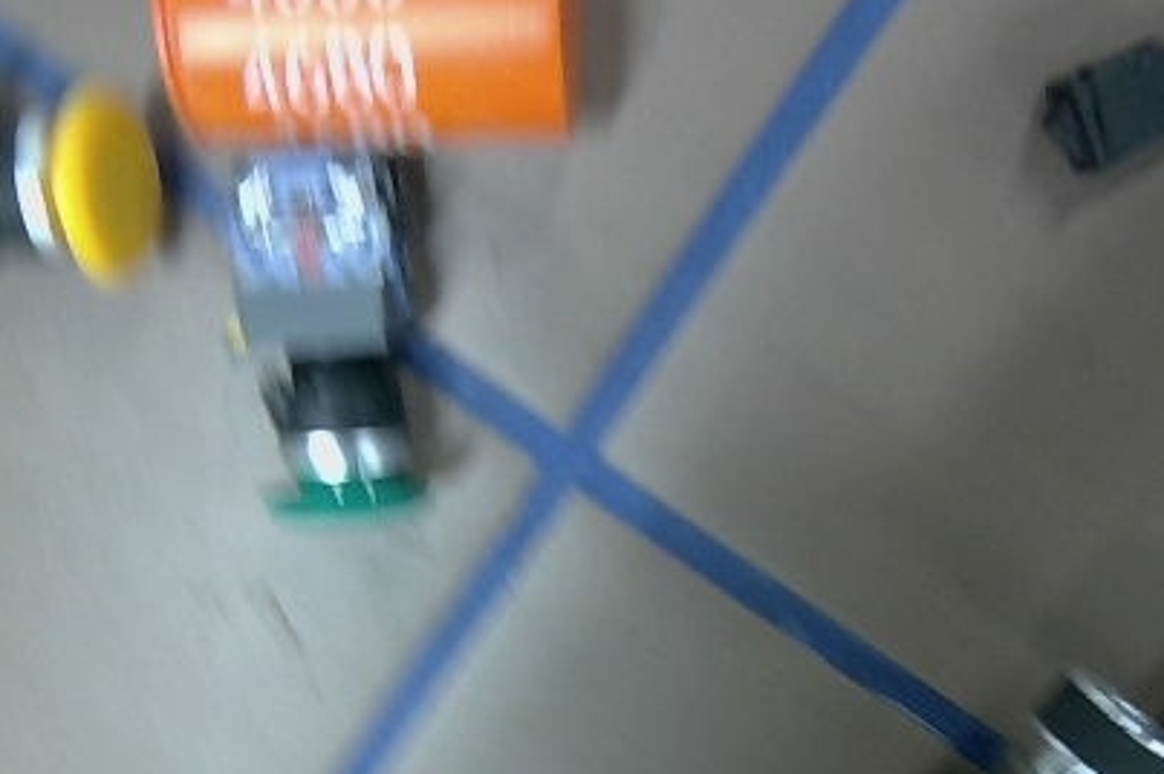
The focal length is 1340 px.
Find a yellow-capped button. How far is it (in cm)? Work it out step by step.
Location: (105, 166)
Endpoints: (88, 87), (120, 281)
Span in the image = sqrt((120 - 88)^2 + (281 - 87)^2) = 197 px
Real span: about 4.1 cm
Depth = focal length * real span / span in the image = 1340 * 4.1 / 197 = 27.9 cm
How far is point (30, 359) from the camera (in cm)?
32.7
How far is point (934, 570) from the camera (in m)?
0.33
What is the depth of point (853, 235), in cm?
30.8
